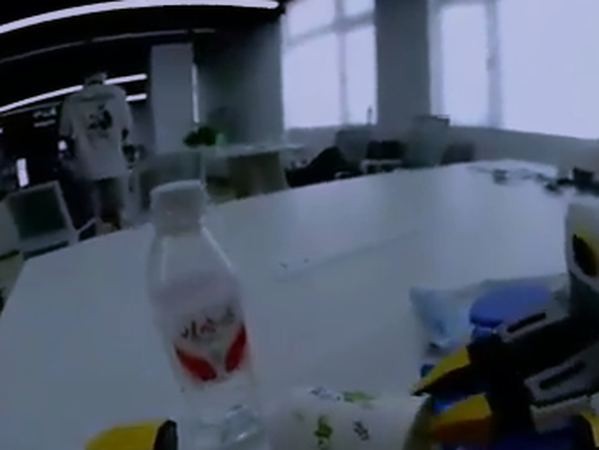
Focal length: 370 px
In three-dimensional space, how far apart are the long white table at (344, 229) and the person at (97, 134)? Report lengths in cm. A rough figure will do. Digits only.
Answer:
221
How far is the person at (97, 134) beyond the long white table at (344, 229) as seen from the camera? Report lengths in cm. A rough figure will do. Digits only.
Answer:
151
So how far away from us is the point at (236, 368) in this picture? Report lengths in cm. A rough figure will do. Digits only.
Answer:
21
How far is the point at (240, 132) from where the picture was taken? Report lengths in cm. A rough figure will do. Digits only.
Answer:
565
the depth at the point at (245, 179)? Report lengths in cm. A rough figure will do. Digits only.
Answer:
377
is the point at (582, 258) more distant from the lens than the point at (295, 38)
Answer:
No.
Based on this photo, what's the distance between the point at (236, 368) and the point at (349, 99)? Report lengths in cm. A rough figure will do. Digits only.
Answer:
379
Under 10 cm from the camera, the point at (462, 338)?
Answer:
No.
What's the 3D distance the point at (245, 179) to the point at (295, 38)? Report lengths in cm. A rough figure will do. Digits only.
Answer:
198
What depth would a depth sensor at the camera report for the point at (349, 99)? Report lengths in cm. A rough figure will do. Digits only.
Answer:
369
